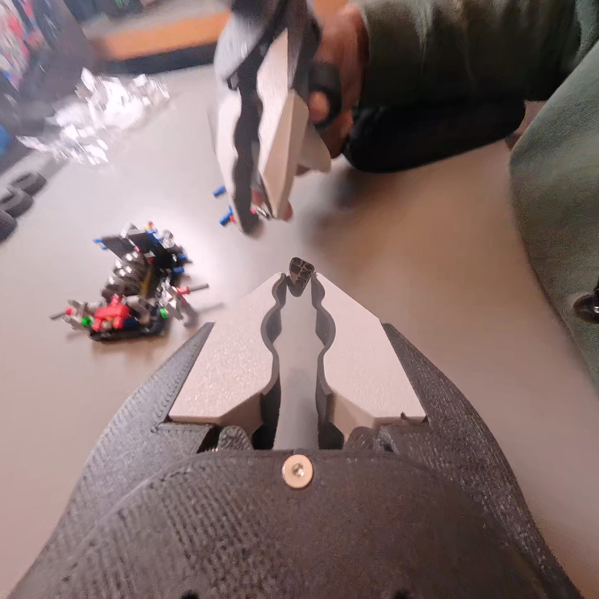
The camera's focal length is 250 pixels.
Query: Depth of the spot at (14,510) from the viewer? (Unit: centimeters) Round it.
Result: Estimated at 15 cm.
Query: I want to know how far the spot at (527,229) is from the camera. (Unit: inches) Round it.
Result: It's about 7 in away.
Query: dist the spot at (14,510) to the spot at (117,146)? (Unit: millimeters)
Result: Close to 433 mm.
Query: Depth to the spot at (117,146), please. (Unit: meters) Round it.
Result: 0.38 m or so.
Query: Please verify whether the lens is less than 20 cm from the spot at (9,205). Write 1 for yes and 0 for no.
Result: 0
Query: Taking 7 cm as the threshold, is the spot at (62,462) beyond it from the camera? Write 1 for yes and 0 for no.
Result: 1
